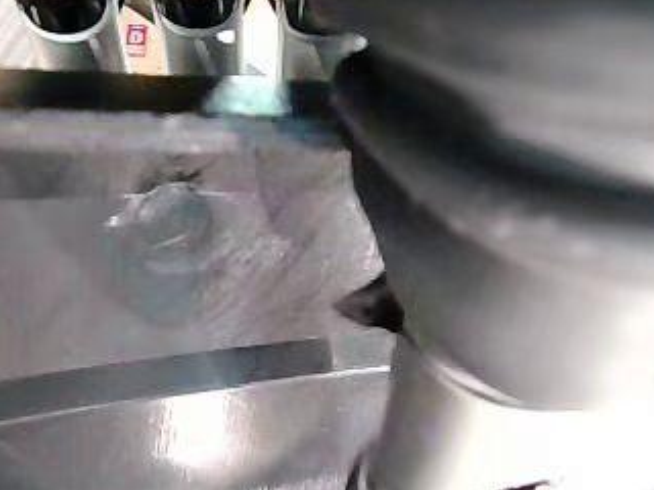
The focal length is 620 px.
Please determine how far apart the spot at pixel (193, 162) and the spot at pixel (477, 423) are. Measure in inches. 2.3 inches
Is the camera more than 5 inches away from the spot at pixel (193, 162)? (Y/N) N
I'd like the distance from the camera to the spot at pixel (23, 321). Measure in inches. 3.9 inches
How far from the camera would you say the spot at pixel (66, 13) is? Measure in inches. 4.1 inches
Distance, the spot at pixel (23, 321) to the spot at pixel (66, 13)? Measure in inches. 2.1 inches
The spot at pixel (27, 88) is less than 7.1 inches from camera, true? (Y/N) Y
